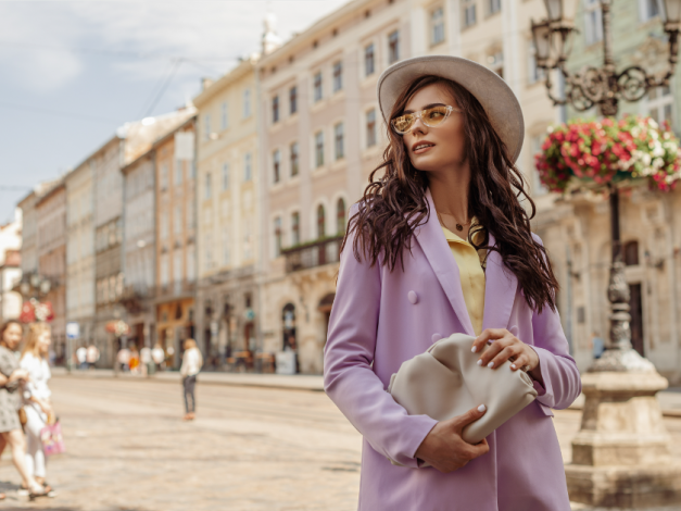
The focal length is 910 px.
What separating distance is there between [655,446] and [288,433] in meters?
7.45

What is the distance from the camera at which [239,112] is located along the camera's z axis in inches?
1794

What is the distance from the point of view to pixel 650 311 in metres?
23.1

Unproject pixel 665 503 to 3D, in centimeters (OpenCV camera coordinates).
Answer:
(236, 180, 661)

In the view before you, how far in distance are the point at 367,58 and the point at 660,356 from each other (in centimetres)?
1823

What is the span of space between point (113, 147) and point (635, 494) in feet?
201

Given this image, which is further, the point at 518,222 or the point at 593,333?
the point at 593,333

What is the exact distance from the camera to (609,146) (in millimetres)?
8000

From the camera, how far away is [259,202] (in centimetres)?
4299

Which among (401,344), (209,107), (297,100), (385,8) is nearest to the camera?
(401,344)

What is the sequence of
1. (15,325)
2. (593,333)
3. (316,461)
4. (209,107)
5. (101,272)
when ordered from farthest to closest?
(101,272)
(209,107)
(593,333)
(316,461)
(15,325)

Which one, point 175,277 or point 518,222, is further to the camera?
point 175,277

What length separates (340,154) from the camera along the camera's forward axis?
3734 cm

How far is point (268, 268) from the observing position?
41.6 metres

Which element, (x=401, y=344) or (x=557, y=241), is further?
(x=557, y=241)

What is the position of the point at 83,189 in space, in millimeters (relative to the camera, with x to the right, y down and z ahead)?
(-20294, -5181, 72134)

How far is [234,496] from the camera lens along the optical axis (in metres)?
7.92

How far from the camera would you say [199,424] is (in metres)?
15.3

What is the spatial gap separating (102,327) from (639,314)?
47.9 m

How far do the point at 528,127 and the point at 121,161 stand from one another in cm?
4072

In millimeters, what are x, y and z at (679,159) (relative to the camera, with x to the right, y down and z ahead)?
(3432, -974, 9228)

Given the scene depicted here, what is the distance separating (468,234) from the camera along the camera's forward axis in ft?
7.21

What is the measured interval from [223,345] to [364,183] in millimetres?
13638
